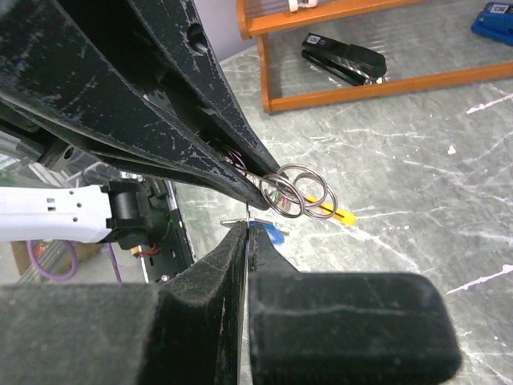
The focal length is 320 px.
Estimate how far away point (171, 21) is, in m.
0.09
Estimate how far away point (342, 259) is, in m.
0.47
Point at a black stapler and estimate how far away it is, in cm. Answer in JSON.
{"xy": [357, 64], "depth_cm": 48.2}
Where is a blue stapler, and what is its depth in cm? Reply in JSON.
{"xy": [494, 22], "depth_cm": 47.1}
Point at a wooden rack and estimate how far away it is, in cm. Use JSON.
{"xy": [257, 27], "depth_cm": 40.8}
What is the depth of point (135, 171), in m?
0.14
